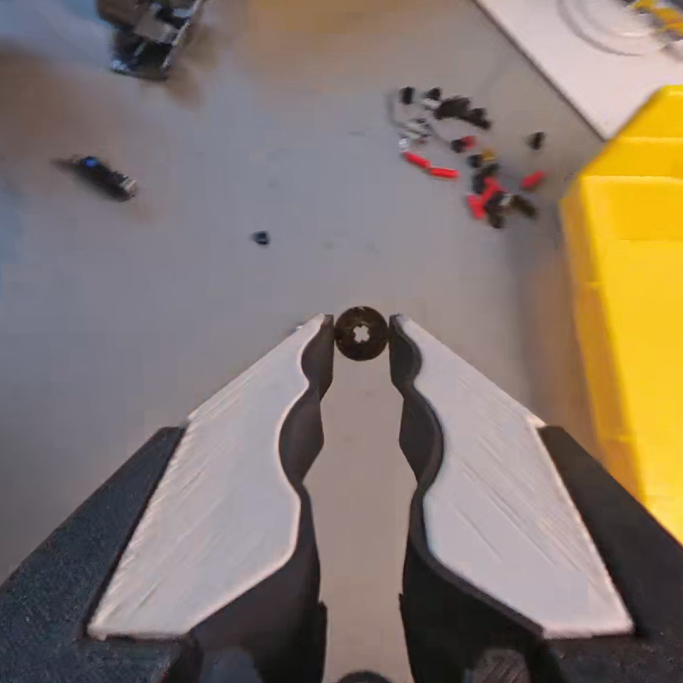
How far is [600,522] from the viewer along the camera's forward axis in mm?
73

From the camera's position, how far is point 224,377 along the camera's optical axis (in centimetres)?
28.5

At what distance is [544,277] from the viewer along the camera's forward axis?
31.0 centimetres

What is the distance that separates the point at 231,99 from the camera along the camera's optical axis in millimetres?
355

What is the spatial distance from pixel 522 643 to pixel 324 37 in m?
0.401

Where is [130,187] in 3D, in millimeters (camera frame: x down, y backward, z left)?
(-84, -307, 116)

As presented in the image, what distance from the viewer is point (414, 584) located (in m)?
0.076

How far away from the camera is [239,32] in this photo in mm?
377

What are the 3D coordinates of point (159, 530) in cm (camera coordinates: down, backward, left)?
(2.7, -7.5, 2.6)

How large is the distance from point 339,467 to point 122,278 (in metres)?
0.161

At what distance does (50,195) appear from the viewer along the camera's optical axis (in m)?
0.325

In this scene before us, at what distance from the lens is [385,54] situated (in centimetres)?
37.3

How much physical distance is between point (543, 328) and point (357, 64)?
219 mm

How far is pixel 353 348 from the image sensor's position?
0.149 meters

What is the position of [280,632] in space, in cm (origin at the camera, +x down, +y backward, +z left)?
(4.0, -7.1, 0.8)
